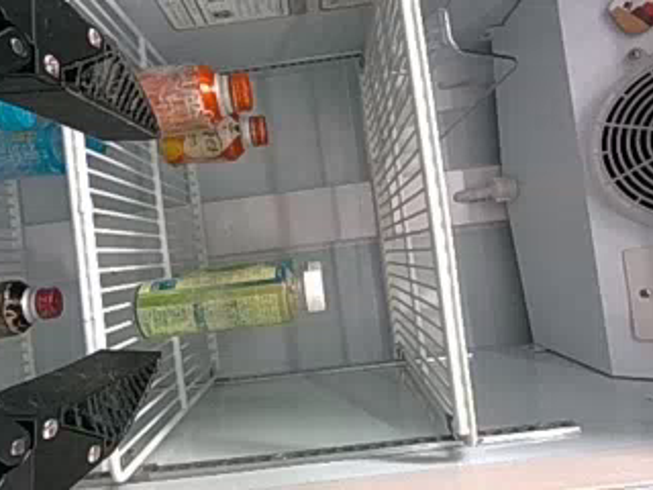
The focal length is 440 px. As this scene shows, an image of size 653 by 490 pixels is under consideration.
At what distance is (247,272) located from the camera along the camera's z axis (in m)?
0.424

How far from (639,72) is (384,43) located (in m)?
0.255

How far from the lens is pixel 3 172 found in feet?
1.704

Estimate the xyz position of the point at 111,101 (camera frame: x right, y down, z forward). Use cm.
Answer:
(-7.1, -4.7, 14.2)

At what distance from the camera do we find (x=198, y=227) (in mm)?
676

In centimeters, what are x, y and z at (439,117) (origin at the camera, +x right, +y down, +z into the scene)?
(17.3, -19.6, 68.5)

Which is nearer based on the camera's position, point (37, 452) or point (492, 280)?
point (37, 452)

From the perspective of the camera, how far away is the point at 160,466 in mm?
383

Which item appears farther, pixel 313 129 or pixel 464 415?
pixel 313 129

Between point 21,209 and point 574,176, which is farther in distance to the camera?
point 21,209

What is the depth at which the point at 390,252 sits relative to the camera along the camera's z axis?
0.630 meters

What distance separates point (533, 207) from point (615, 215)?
0.127 metres

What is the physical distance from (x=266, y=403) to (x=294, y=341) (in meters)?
0.161

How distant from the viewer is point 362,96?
685 mm

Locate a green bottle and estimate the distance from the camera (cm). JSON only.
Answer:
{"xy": [221, 299], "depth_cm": 40.7}

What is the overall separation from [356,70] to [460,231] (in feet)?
0.973

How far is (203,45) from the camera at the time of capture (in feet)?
1.907

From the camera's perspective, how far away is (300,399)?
53.8 centimetres
